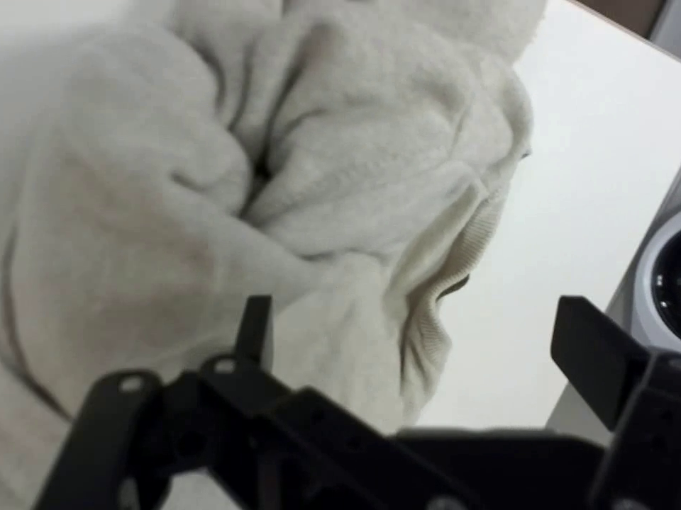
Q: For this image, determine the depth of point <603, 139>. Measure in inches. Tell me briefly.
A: The depth is 16.4 inches.
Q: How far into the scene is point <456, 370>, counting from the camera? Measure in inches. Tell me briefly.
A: Roughly 17.8 inches from the viewpoint.
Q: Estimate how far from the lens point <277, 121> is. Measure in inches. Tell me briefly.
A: The camera is 8.6 inches from point <277, 121>.
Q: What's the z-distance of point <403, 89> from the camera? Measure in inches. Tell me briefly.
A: The depth is 8.7 inches.
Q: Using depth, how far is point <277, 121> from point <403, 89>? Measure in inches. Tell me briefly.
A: Estimated: 2.2 inches.
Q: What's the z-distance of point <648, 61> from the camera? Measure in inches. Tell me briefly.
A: That's 15.9 inches.
